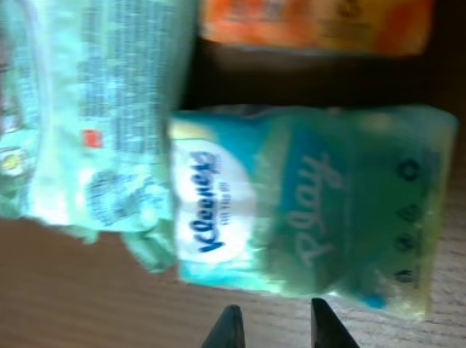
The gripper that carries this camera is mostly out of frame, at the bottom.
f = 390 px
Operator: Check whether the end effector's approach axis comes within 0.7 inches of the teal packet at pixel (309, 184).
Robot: No
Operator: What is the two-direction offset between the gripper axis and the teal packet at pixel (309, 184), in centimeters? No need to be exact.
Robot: 1 centimeter to the right, 3 centimeters up.
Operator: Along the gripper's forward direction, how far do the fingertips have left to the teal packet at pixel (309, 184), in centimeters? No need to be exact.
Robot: About 2 centimeters.
